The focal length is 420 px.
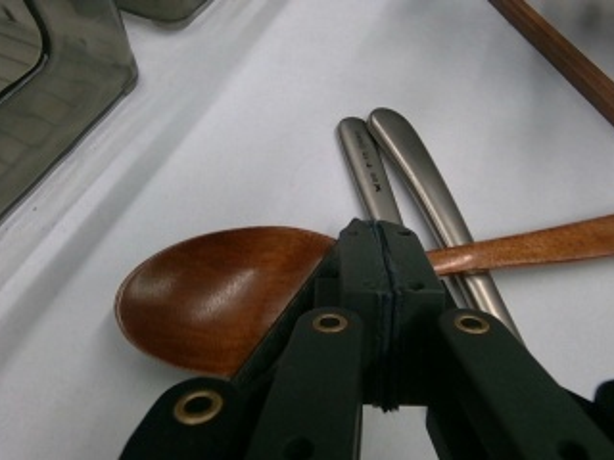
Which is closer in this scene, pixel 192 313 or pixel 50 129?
pixel 192 313

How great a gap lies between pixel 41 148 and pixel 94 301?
5.3 centimetres

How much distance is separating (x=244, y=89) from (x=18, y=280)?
104 mm

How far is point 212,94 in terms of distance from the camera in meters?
0.170

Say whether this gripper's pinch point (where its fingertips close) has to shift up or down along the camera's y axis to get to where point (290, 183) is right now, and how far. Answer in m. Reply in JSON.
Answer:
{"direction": "up", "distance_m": 0.024}

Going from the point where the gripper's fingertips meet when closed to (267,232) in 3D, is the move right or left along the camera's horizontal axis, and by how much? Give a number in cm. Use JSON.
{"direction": "left", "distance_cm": 2.8}

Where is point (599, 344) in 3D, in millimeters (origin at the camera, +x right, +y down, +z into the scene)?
(94, 37, 127)

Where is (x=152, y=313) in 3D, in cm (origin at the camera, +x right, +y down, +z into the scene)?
(-3.9, 2.1, 10.9)

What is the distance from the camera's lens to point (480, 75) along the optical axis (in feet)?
0.621

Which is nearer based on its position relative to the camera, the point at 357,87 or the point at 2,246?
the point at 2,246

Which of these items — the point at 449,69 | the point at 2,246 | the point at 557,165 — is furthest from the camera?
the point at 449,69

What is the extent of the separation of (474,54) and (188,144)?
14.2 centimetres

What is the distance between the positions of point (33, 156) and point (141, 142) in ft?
0.109

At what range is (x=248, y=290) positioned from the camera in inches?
4.49

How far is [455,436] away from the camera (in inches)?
2.42

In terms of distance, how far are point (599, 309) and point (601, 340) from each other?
0.011 meters

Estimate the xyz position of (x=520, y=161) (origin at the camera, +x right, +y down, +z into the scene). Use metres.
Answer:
(0.088, -0.028, 0.164)

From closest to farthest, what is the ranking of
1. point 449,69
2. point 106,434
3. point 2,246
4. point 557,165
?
1. point 106,434
2. point 2,246
3. point 557,165
4. point 449,69

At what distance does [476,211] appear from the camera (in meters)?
0.150

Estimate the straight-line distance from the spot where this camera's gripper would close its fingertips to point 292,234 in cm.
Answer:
2.3

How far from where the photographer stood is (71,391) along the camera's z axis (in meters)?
0.113

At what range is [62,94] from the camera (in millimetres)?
135

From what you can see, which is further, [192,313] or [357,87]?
[357,87]

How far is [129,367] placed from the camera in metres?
0.116

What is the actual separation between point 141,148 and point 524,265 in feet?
0.454

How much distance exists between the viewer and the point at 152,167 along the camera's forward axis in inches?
5.90

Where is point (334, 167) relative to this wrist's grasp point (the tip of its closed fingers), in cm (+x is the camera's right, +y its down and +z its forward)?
(-0.7, -3.1, 4.3)
